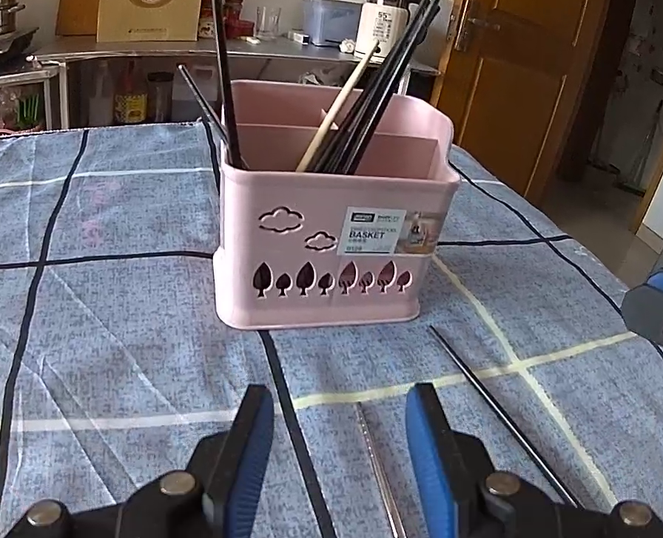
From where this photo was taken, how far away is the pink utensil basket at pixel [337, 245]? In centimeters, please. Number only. 28.0
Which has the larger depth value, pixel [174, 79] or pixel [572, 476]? pixel [174, 79]
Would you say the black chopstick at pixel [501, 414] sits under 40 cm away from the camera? Yes
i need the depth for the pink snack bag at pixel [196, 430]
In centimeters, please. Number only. Not in the image
